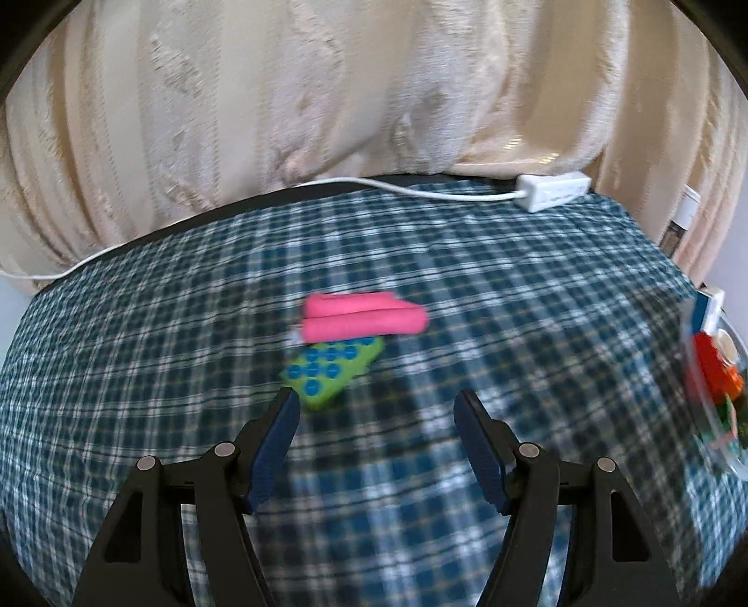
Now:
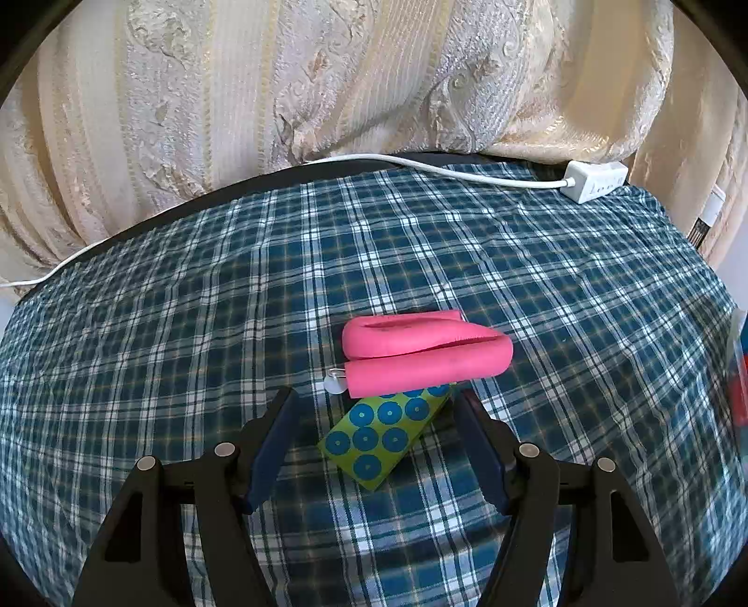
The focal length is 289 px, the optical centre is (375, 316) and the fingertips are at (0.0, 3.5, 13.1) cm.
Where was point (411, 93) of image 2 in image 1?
[379, 126]
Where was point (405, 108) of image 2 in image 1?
[376, 138]
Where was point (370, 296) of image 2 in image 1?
[333, 285]
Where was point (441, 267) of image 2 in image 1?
[388, 265]
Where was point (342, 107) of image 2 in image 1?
[325, 139]
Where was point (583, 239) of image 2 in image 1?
[525, 241]
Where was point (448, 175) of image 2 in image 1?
[409, 194]
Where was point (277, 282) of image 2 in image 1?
[268, 276]
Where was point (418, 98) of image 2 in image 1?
[385, 130]
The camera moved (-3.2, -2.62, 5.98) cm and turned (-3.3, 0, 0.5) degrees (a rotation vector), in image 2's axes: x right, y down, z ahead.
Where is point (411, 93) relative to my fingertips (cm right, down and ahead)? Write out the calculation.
Same point in image 1: (379, 126)
Lens distortion: too large to triangulate
Depth by eye ≈ 21.3 cm
Right of the camera ≈ 3.4 cm
Down from the camera ≈ -21.3 cm
From the fingertips = (right, down, depth) - fingertips = (3.4, -21.3, 21.3) - (0.0, 3.5, 13.1) = (3.4, -24.8, 8.2) cm
Would the fingertips close on that exact spot? no
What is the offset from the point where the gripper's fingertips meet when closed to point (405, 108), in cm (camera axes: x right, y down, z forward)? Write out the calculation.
Same point in image 1: (376, 138)
Lens distortion: too large to triangulate
Depth by eye ≈ 23.4 cm
Right of the camera ≈ 3.0 cm
Down from the camera ≈ -21.0 cm
From the fingertips = (right, down, depth) - fingertips = (3.0, -21.0, 23.4) - (0.0, 3.5, 13.1) = (3.0, -24.5, 10.3) cm
Would the fingertips close on that exact spot? no
